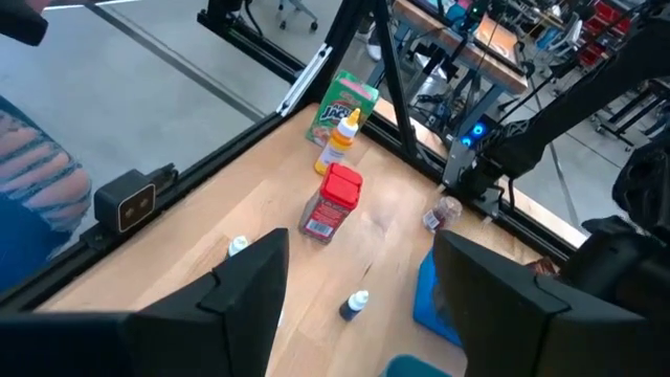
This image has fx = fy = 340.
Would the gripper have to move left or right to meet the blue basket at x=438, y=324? Hmm, right.
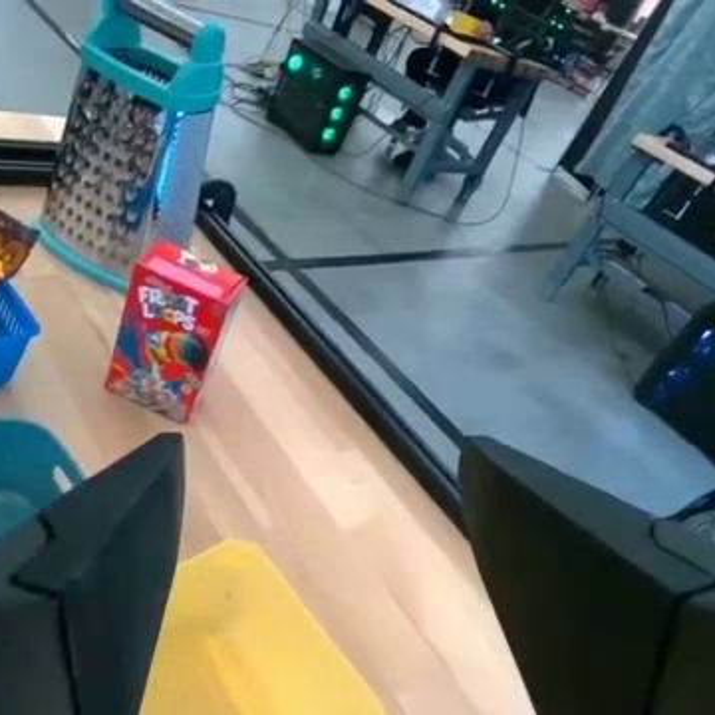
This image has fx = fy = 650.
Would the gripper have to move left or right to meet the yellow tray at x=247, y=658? Hmm, left.
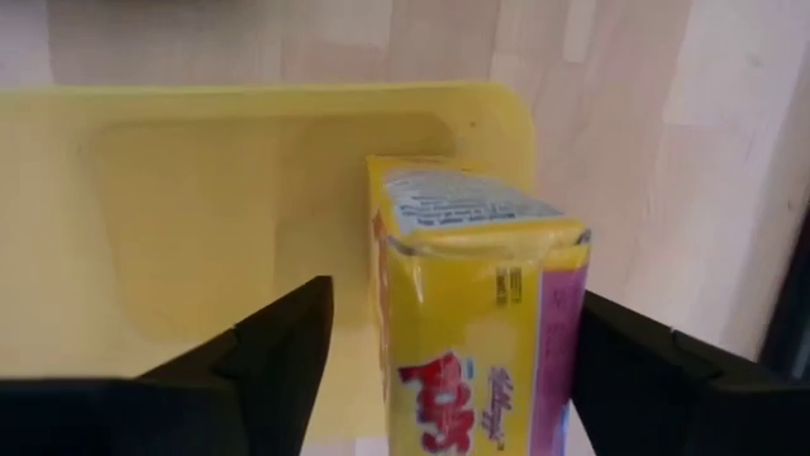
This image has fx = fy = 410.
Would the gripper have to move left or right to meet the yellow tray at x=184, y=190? Hmm, left.
